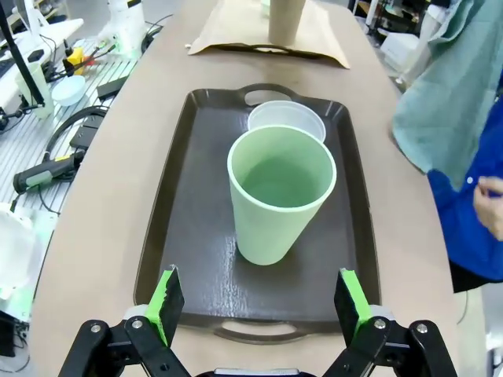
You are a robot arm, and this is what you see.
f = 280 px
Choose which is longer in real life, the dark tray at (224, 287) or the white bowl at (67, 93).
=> dark tray
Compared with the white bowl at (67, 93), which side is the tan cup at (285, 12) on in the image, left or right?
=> right
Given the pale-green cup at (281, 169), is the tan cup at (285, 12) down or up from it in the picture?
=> up
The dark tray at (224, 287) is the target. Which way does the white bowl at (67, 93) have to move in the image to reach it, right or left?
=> right
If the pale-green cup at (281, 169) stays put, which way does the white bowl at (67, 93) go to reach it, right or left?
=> right
